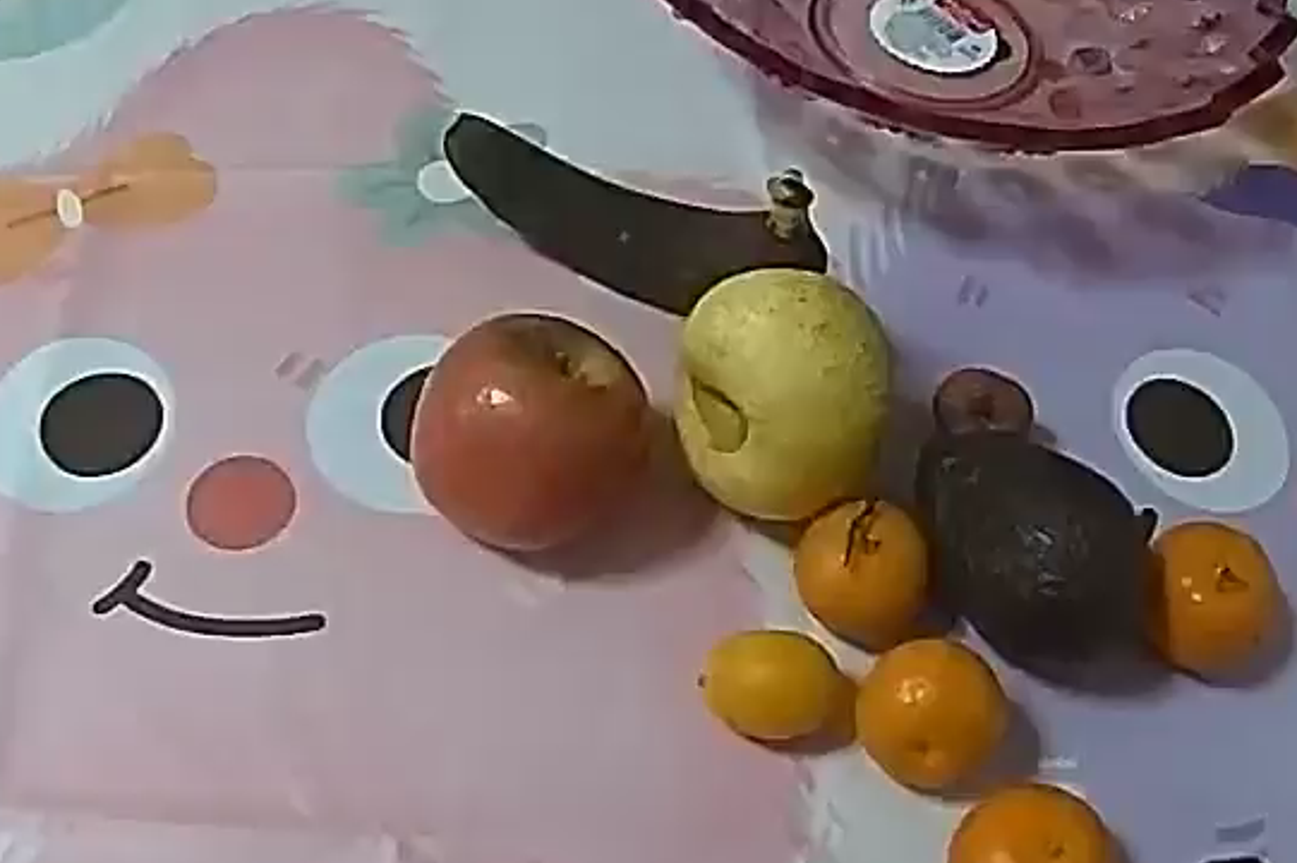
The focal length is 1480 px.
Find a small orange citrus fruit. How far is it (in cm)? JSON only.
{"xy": [926, 705], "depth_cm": 37.7}
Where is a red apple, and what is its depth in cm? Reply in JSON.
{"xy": [526, 413], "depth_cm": 40.6}
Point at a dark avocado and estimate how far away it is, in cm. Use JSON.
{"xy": [1032, 530], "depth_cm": 39.0}
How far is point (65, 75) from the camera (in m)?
0.569
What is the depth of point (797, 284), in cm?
40.6
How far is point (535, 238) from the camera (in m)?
0.497
